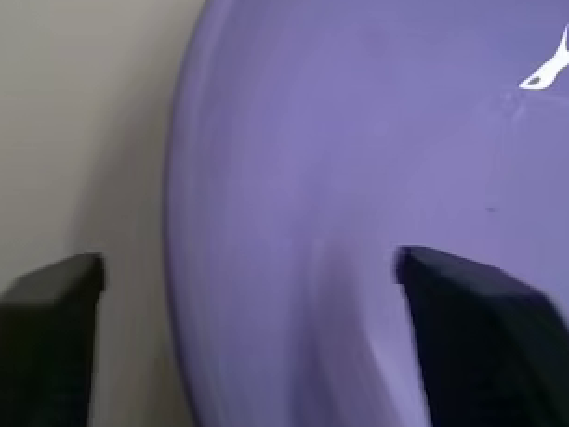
Prompt: i need the depth for the point at column 103, row 136
Answer in a sentence.
Response: The point at column 103, row 136 is at a depth of 130 mm.

Prompt: Guess how far the point at column 393, row 45 is from the lens. Answer in a sentence.
Response: The camera sees the point at column 393, row 45 at a depth of 121 mm.

Prompt: Camera distance of the point at column 69, row 119? Answer in a sentence.
Response: The point at column 69, row 119 has a depth from the camera of 131 mm.

Prompt: Can you tell me which is farther away, the point at column 203, row 331 or the point at column 452, row 195? Answer in a sentence.
Response: Seen from the camera, of the point at column 203, row 331 and the point at column 452, row 195 the further one is the point at column 452, row 195.

Prompt: What's the straight distance from the point at column 103, row 136 over to the point at column 501, row 349? Answer in a sentence.
Response: Taking depth into account, the point at column 103, row 136 and the point at column 501, row 349 are 83 mm apart.

Prompt: Which of the two, the point at column 437, row 106 or the point at column 501, row 349, is further from the camera? Answer in a sentence.
Response: Of the pair the point at column 437, row 106 and the point at column 501, row 349, the one farther out is the point at column 437, row 106.

